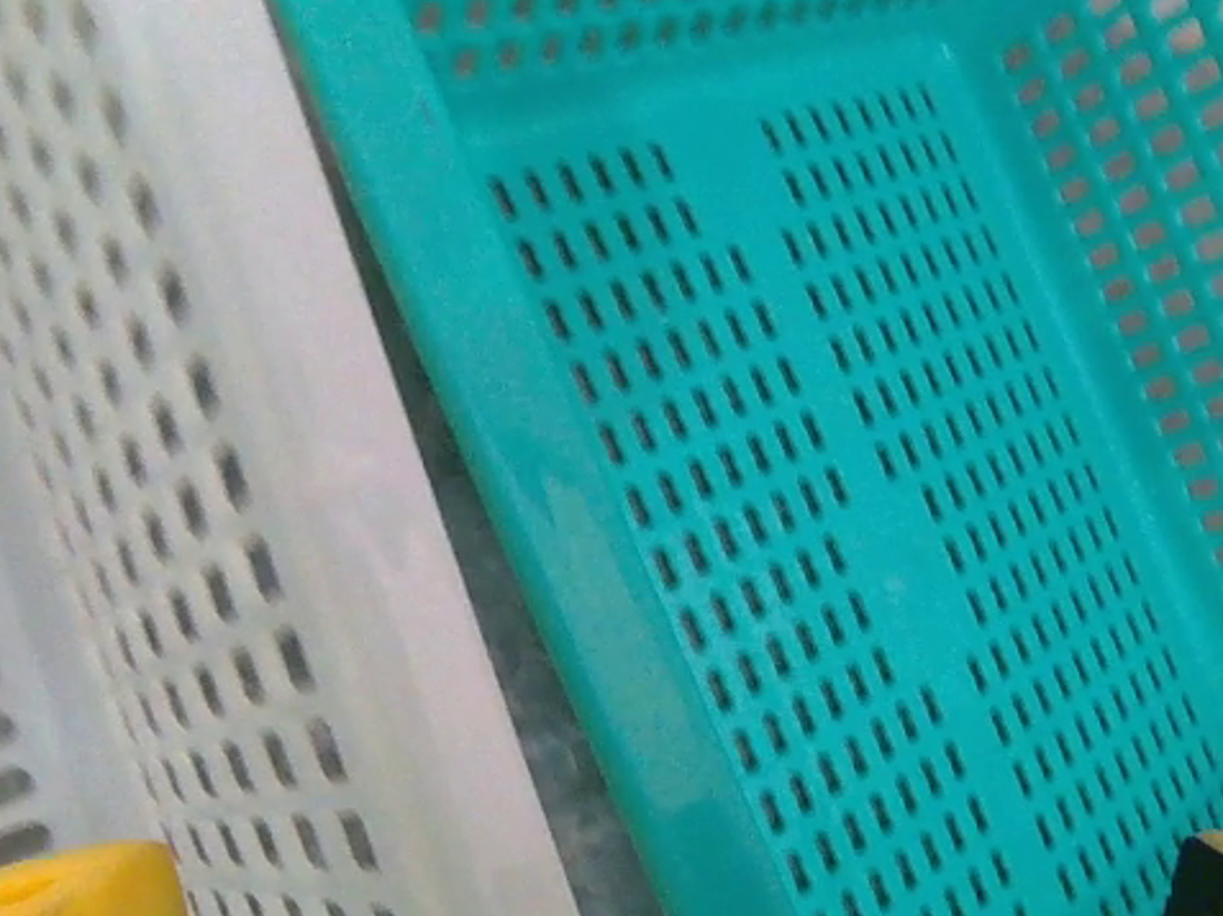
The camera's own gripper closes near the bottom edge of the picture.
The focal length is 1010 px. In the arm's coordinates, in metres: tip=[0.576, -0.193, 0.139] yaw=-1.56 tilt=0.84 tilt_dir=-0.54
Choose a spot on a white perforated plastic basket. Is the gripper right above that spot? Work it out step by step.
White perforated plastic basket: at (62, 650)
Spot straight below the gripper: (378, 820)
Error right in the image ≈ -0.055 m
Error up in the image ≈ 0.030 m
Image right, in the arm's axes = (cos(yaw), sin(yaw)) = (cos(-1.56), sin(-1.56)) = (0.011, -1.000)
Image up, in the arm's axes = (-sin(yaw), cos(yaw)) = (1.000, 0.011)
Move = error right · image right + error up · image up = -0.055 · (0.011, -1.000) + 0.030 · (1.000, 0.011) = (0.029, 0.055) m
Target = tip + move = (0.576, -0.193) + (0.029, 0.055) = (0.605, -0.138) m
Length of the move = √(0.029² + 0.055²) = 0.062 m
Lined up (within 0.02 m)? 0.062 ≥ 0.02, so no
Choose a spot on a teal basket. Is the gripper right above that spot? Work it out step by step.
Teal basket: at (944, 298)
Spot straight below the gripper: (378, 820)
Error right in the image ≈ 0.150 m
Error up in the image ≈ 0.136 m
Image right, in the arm's axes = (cos(yaw), sin(yaw)) = (cos(-1.56), sin(-1.56)) = (0.011, -1.000)
Image up, in the arm's axes = (-sin(yaw), cos(yaw)) = (1.000, 0.011)
Move = error right · image right + error up · image up = 0.150 · (0.011, -1.000) + 0.136 · (1.000, 0.011) = (0.138, -0.149) m
Target = tip + move = (0.576, -0.193) + (0.138, -0.149) = (0.714, -0.342) m
Length of the move = √(0.138² + (-0.149)²) = 0.203 m
Lined up (within 0.02 m)? 0.203 ≥ 0.02, so no
